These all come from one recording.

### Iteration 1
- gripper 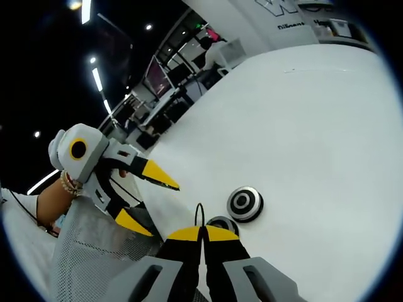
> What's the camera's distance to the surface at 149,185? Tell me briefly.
About 0.367 m.
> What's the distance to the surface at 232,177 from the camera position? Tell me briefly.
Estimated at 0.203 m.
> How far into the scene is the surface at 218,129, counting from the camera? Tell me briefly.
Roughly 0.326 m from the viewpoint.
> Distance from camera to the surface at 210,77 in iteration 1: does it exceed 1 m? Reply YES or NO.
YES

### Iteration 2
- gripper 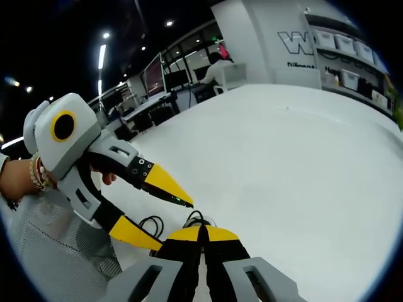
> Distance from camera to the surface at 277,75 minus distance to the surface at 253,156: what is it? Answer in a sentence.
The surface at 277,75 is 0.591 m farther back.
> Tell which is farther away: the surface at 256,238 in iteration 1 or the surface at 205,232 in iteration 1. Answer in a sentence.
It would be the surface at 256,238 in iteration 1.
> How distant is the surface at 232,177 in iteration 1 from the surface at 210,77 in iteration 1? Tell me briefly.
Straight line: 2.111 m.
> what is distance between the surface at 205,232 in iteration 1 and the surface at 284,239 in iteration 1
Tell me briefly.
~0.087 m
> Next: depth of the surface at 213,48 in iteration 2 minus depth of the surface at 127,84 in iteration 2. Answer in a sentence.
Depth difference is -1.501 m.
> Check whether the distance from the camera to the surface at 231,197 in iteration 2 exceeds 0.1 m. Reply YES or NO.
YES
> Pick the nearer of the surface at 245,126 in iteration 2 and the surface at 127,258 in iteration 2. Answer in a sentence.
The surface at 127,258 in iteration 2 is nearer the lens.
